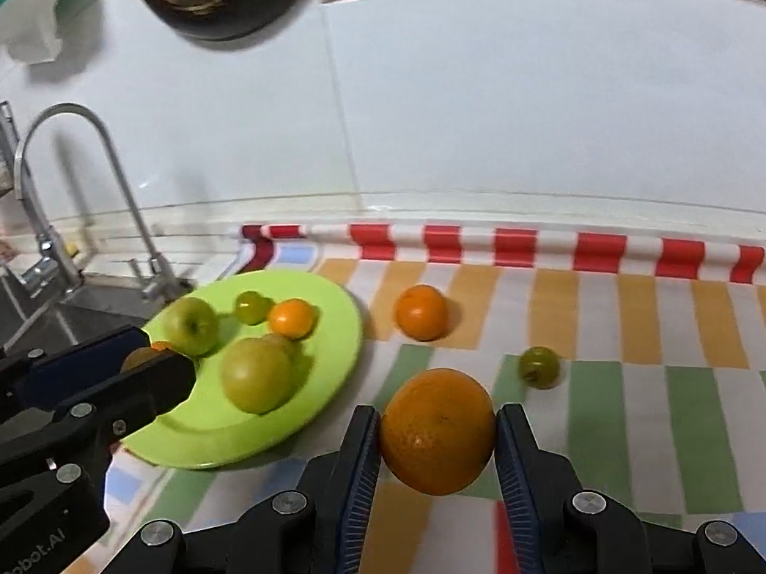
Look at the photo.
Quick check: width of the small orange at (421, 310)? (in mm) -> 39
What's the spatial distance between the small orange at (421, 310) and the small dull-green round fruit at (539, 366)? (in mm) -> 95
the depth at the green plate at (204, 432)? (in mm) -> 273
